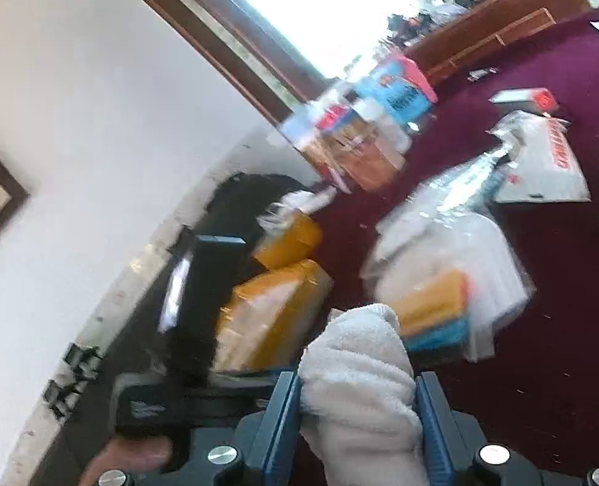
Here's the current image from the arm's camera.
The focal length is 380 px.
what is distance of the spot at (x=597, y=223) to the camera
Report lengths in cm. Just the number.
19.0

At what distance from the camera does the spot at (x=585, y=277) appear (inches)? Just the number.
6.8

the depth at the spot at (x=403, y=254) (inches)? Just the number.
11.7

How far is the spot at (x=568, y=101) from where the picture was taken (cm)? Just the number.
32.5

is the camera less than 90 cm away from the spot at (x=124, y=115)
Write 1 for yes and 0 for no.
0

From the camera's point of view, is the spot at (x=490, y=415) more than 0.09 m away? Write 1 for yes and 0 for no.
1

